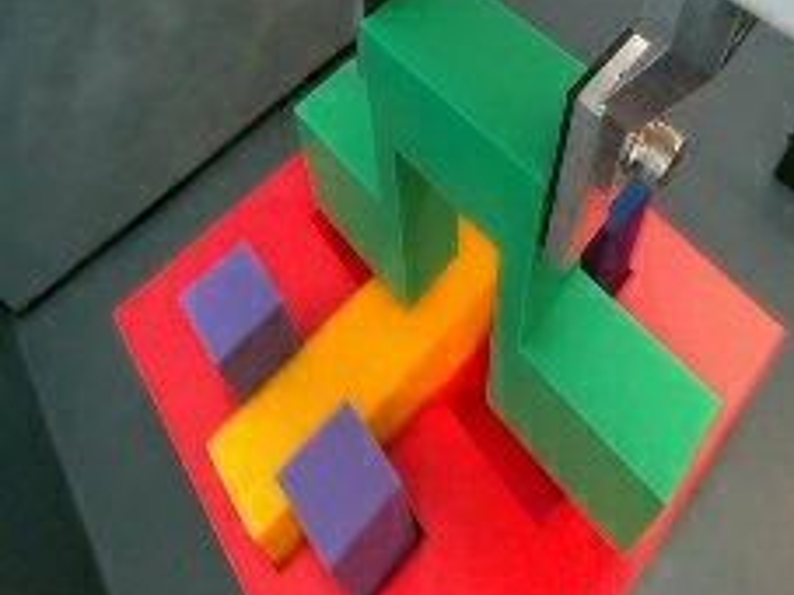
The true length of the blue block at (351,502), not its pixel size, is 2.2 inches.
From the camera's viewpoint, the farther of the bright green notched plastic block at (463,103) and the blue block at (351,502) is the blue block.
